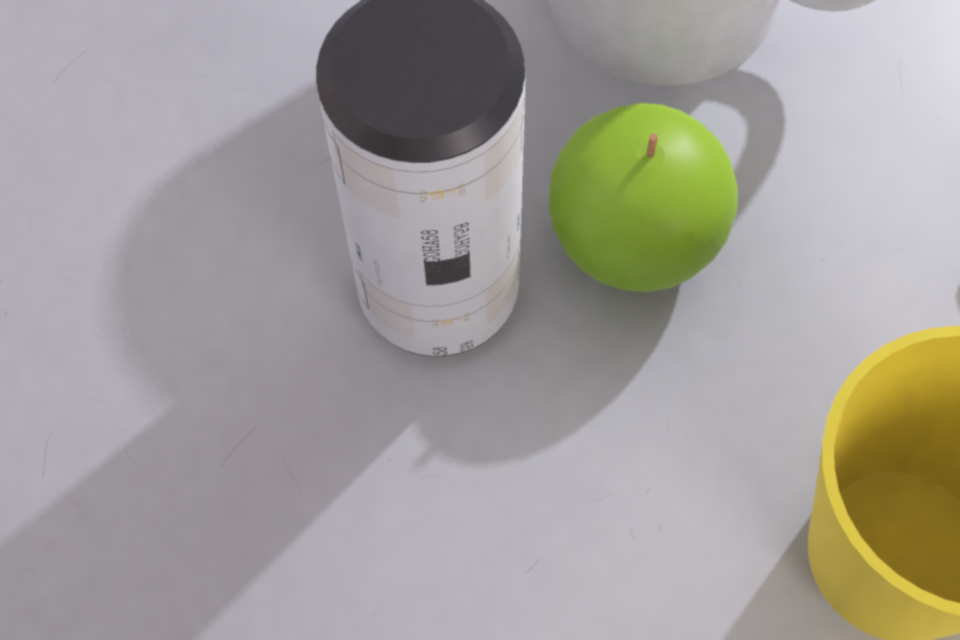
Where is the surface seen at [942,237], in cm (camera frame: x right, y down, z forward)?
(15.5, -2.8, 50.7)

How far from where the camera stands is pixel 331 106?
1.234 ft

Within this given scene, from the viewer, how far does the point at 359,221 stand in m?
0.417

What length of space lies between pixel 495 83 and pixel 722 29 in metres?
0.156

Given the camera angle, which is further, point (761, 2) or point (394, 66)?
point (761, 2)

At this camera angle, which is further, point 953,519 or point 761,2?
point 761,2

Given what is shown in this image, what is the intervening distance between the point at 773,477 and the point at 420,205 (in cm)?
15.6

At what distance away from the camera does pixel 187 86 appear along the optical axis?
0.534m

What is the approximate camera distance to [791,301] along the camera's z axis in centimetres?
49.8

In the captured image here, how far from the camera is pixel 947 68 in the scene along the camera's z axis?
53.4cm

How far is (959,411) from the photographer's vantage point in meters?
0.434

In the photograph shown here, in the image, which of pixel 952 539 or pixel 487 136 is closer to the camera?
pixel 487 136

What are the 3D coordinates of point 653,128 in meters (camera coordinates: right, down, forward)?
(0.053, -0.059, 0.462)

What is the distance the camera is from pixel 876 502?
0.466 m

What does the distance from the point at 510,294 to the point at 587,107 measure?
0.088 meters

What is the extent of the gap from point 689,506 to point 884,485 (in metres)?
0.061

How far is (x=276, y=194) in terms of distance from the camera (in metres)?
0.516

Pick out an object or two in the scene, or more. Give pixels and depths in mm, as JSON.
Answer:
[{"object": "can", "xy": [428, 165], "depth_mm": 374}]
